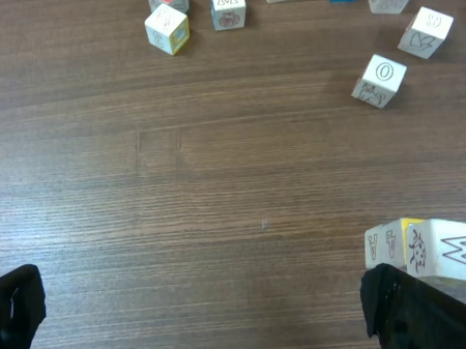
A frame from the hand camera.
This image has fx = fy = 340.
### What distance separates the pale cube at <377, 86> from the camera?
28.6 centimeters

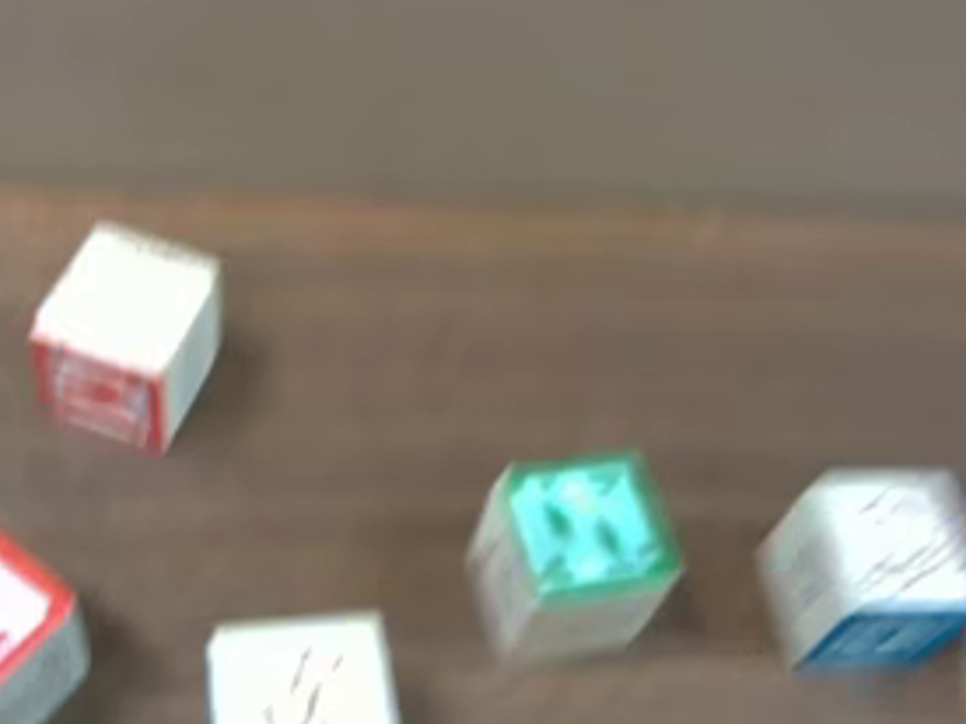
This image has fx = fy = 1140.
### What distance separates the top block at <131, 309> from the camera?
24.4 centimeters

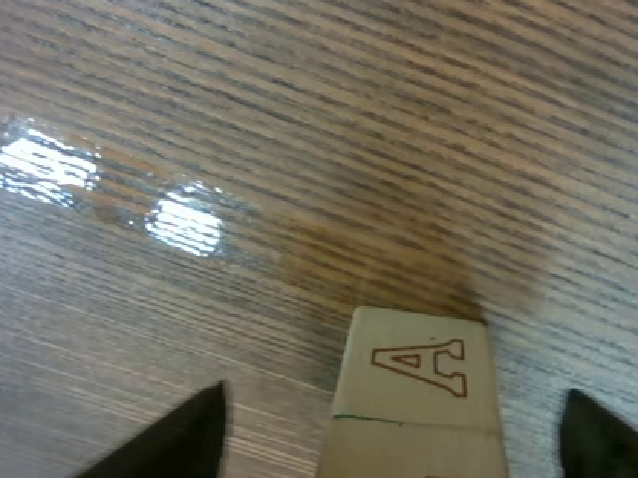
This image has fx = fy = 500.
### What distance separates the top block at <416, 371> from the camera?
9.3 centimeters

